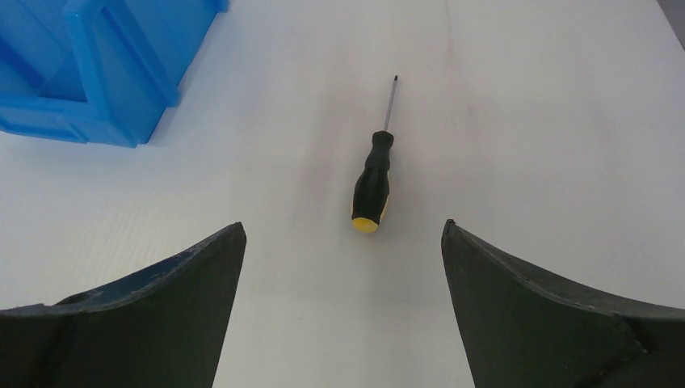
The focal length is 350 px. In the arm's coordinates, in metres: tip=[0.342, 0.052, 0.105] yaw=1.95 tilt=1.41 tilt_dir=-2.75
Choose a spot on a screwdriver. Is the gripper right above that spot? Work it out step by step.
Screwdriver: pixel (372, 182)
Going straight down, the gripper lands at: (349, 289)
Offset right in the image ≈ 0.017 m
Offset up in the image ≈ 0.071 m
Image right, in the arm's axes = (cos(yaw), sin(yaw)) = (cos(1.95), sin(1.95)) = (-0.370, 0.929)
Image up, in the arm's axes = (-sin(yaw), cos(yaw)) = (-0.929, -0.370)
Move = offset right * image right + offset up * image up = 0.017 * (-0.370, 0.929) + 0.071 * (-0.929, -0.370) = (-0.072, -0.010) m
Target = tip + move = (0.342, 0.052) + (-0.072, -0.010) = (0.270, 0.042) m
Length of the move = sqrt((-0.072)^2 + (-0.010)^2) = 0.073 m
Lined up (within 0.02 m)? 0.073 >= 0.02, so no
